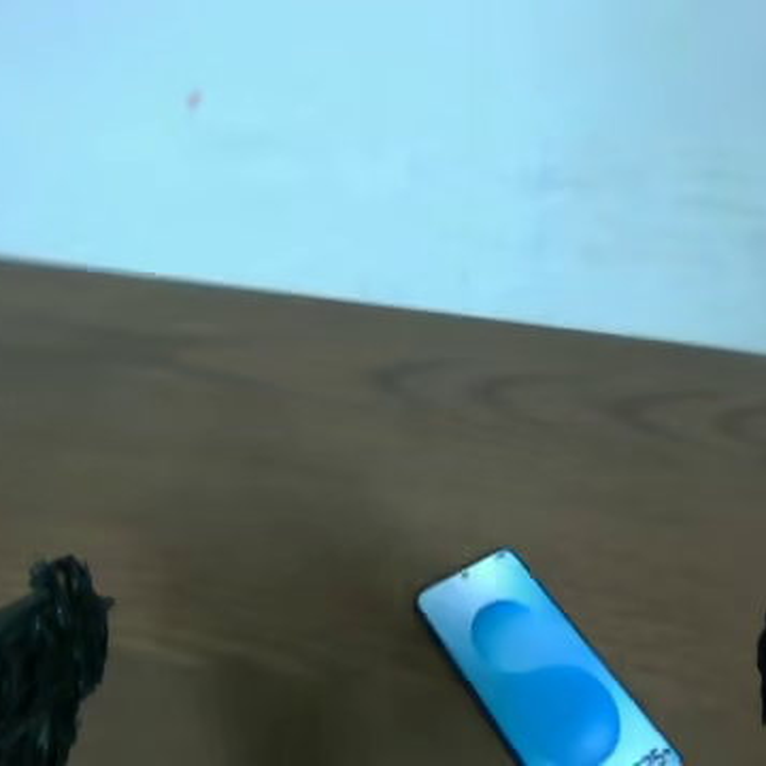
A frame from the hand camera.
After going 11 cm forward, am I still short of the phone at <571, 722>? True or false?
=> True
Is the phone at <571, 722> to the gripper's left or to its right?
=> Going by the photo, right.
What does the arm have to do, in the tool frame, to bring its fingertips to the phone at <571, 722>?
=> It's 7.3 cm right, 24.7 cm down and 17.6 cm forward.
